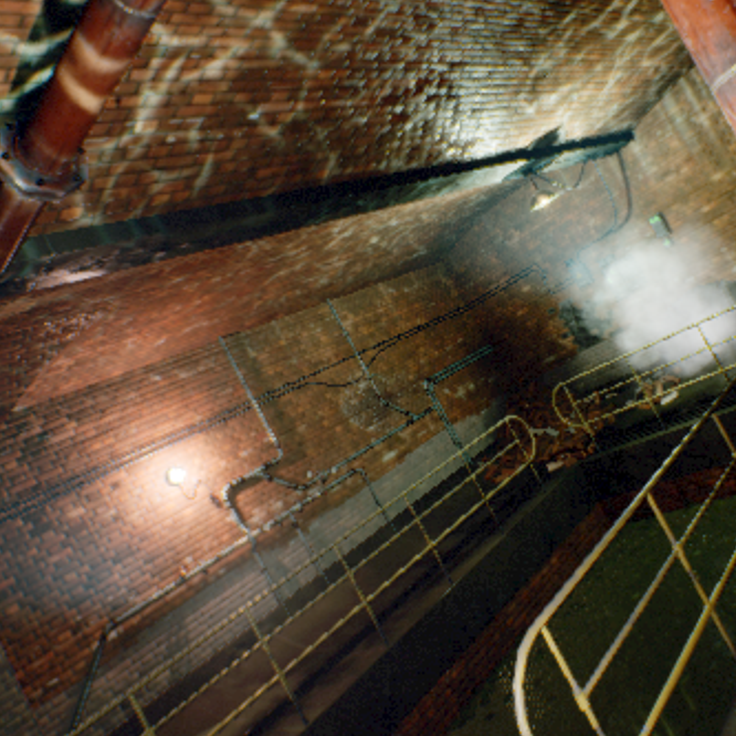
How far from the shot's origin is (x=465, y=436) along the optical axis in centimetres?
1341

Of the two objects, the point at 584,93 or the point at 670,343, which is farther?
the point at 670,343

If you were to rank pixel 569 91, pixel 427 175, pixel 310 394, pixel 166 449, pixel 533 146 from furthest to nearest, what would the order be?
1. pixel 310 394
2. pixel 166 449
3. pixel 533 146
4. pixel 569 91
5. pixel 427 175

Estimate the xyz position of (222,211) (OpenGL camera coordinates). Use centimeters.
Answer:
(-109, 124, -567)

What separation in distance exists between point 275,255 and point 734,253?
23.9 feet

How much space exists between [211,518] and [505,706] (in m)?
4.53

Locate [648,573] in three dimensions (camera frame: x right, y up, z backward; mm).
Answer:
(4646, -3353, -11233)

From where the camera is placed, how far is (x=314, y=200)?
20.7 ft

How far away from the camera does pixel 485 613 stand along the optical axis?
360 inches

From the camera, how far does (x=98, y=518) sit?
9.26m

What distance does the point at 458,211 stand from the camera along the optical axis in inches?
485

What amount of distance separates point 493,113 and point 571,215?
569 cm

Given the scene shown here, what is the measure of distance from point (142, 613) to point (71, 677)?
37.4 inches

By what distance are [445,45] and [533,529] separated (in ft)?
23.1

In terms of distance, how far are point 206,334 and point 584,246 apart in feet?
22.2

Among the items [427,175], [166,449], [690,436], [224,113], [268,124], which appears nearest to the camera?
[690,436]

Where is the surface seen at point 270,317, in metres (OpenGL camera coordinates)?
(-1.46, 0.85, -11.59)

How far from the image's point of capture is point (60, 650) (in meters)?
8.56

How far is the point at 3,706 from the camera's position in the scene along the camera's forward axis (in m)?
7.94

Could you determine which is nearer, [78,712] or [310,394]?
[78,712]

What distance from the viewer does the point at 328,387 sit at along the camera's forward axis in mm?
11948

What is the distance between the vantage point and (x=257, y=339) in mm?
11490

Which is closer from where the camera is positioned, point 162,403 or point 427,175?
point 427,175
